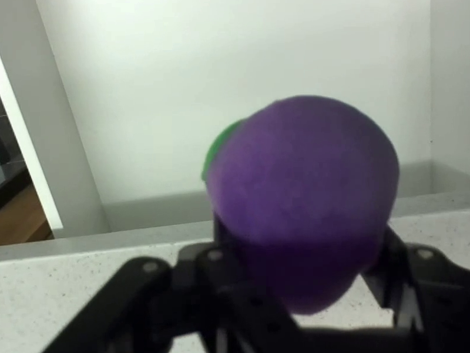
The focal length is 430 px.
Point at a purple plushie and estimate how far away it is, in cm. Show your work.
Location: (302, 172)
Opposite edges: (237, 127), (375, 258)
Size in pixels = √((375 − 237)² + (258 − 127)²) = 190 px
Real size ≈ 6.0 cm
Depth = focal length × real size ÷ size in pixels = 430 × 6.0 ÷ 190 = 13.6 cm
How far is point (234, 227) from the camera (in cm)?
13.5
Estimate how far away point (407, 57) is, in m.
0.41
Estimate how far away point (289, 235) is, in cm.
12.9
